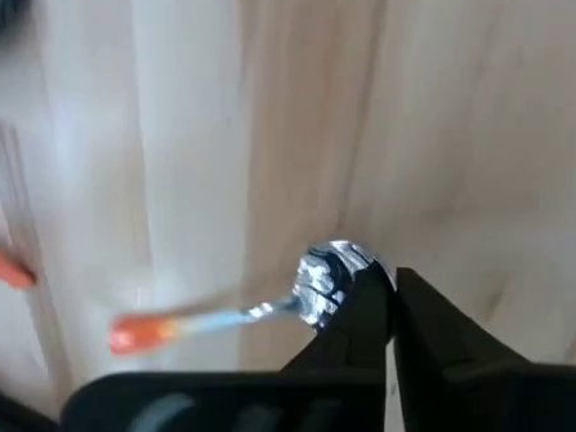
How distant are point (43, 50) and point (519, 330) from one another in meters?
0.18

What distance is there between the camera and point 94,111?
0.508 feet

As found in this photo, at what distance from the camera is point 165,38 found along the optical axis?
13.1 cm

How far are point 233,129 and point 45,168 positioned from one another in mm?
89

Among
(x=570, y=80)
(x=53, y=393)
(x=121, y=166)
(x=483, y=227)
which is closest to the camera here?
(x=570, y=80)

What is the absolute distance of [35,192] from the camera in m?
0.18

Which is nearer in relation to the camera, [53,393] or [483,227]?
[483,227]

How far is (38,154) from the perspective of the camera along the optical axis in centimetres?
17.5

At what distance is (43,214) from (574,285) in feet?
0.66

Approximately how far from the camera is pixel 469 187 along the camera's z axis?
0.11 m

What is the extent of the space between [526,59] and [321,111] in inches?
2.16

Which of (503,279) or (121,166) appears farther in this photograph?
(121,166)

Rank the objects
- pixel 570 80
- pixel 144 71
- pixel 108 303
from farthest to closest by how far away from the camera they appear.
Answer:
pixel 108 303
pixel 144 71
pixel 570 80

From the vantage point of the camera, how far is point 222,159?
0.14 meters

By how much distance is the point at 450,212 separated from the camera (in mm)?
116

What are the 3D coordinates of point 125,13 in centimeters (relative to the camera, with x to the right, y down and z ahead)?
(-4.9, -6.1, 13.4)

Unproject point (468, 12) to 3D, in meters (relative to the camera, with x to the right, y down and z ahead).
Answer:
(0.043, -0.049, 0.095)

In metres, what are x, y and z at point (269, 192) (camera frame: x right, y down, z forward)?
(-0.005, -0.008, 0.139)

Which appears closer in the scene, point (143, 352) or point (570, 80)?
point (570, 80)

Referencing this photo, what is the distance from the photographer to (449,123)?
107mm

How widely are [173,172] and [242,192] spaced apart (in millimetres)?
27

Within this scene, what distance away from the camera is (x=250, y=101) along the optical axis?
0.13 meters

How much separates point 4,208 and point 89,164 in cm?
6.0
